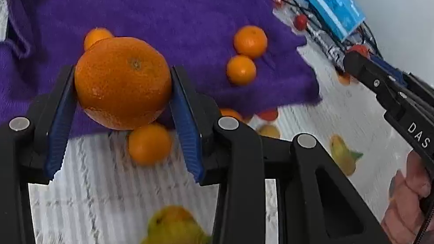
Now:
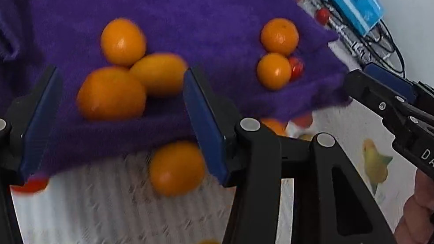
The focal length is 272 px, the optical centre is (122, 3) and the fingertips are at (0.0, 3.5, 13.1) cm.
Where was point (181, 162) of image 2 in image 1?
[152, 138]
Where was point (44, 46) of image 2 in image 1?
[50, 46]
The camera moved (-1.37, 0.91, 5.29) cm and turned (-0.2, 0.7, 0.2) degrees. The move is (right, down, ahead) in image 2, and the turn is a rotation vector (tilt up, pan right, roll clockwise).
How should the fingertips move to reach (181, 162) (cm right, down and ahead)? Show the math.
Same point in image 1: (152, 138)
Lens distortion: too large to triangulate
Depth: about 13.2 cm
Right of the camera: about 3.3 cm
Down from the camera: about 9.0 cm
From the fingertips = (right, down, depth) - fingertips = (3.3, 9.0, 13.2) - (0.0, 3.5, 13.1) = (3.3, 5.5, 0.1) cm
Between the fingers? no
